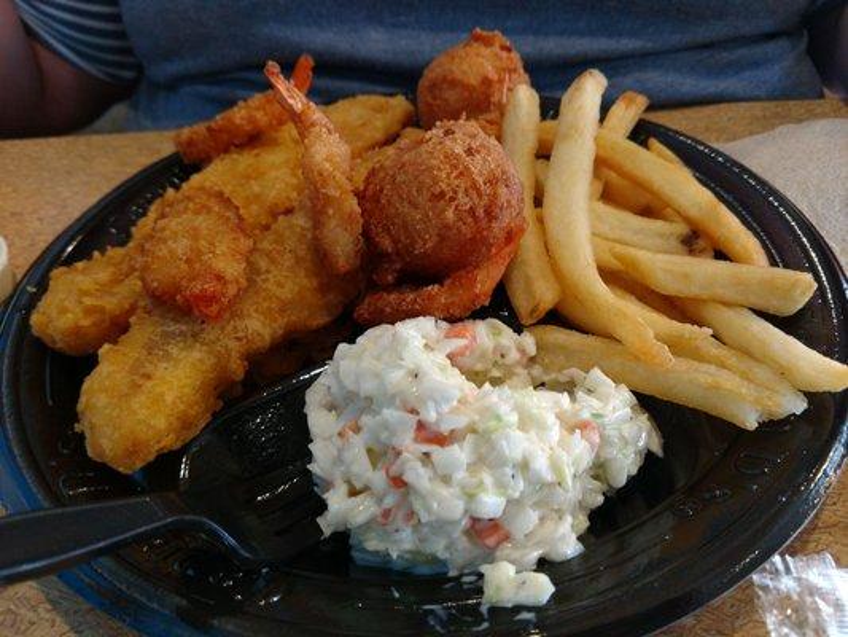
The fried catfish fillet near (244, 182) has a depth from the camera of 0.431 meters.
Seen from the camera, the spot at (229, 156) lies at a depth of 0.446 meters.
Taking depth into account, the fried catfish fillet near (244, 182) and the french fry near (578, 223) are 0.124 meters apart.
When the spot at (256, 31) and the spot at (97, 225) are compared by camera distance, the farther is the spot at (256, 31).
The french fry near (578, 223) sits 0.372 meters from the camera.
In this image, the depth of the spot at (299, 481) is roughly 0.343 meters.
